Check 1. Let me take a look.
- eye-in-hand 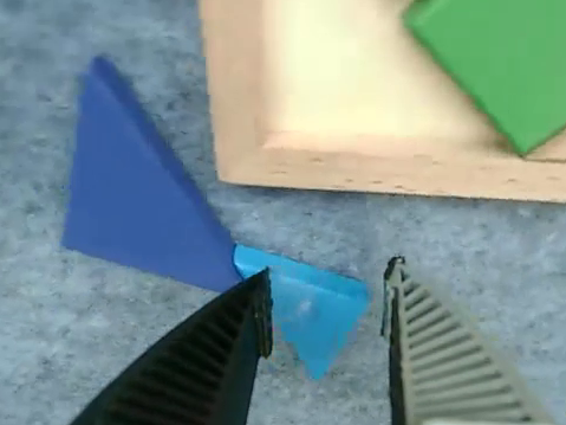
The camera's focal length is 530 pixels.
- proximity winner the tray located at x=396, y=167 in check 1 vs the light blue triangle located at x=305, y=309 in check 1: the tray
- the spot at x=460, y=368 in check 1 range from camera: 9.0 cm
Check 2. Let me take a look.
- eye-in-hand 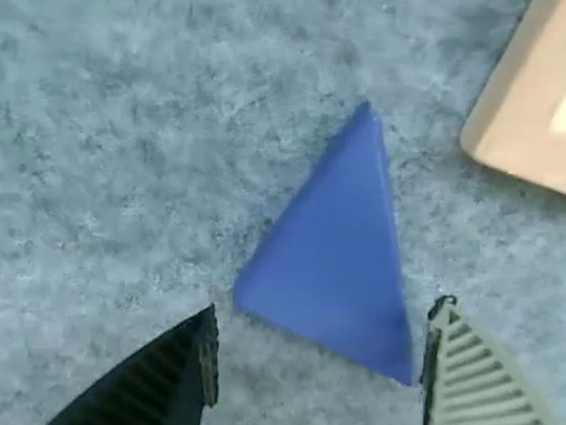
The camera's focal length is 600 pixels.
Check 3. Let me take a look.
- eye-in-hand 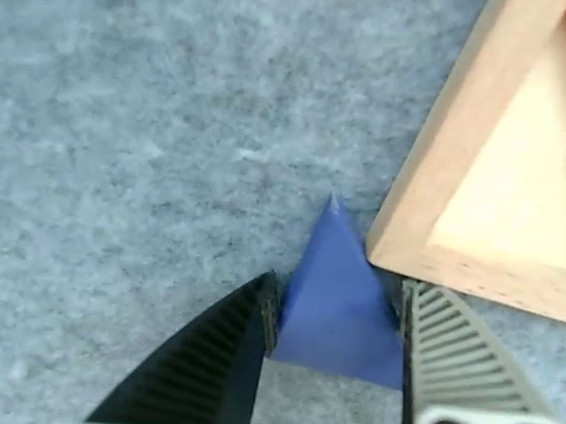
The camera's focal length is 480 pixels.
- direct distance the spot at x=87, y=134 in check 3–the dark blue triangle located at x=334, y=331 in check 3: 7.2 cm
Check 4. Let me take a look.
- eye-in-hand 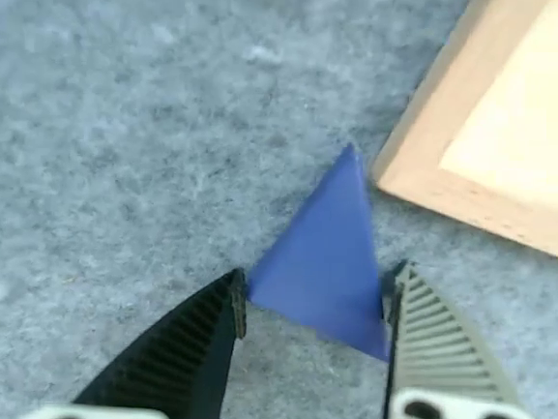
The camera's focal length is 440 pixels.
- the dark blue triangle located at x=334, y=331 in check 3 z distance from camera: 11.9 cm
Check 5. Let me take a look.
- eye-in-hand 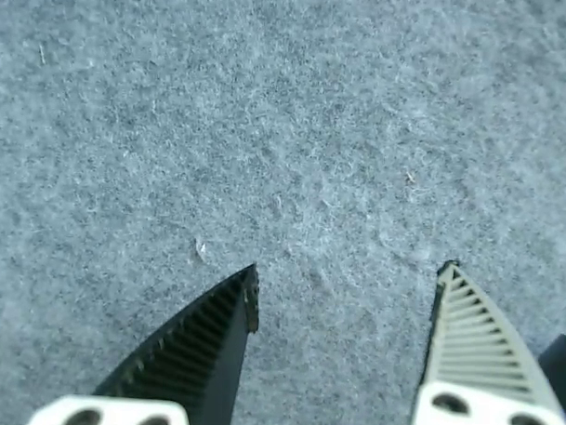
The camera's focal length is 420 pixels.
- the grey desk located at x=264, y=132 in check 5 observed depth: 15.8 cm
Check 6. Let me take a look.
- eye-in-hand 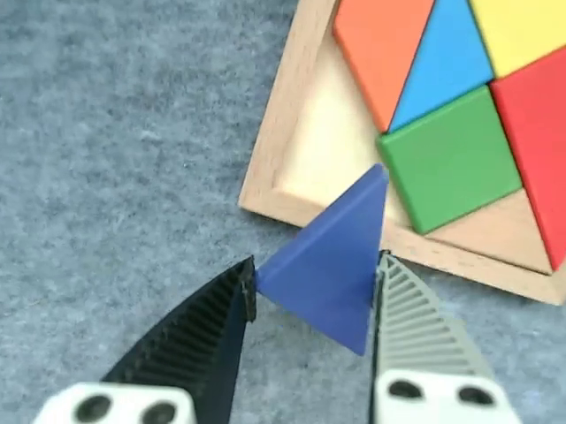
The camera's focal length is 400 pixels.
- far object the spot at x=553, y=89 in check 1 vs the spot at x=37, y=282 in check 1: the spot at x=37, y=282 in check 1
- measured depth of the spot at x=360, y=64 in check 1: 10.1 cm
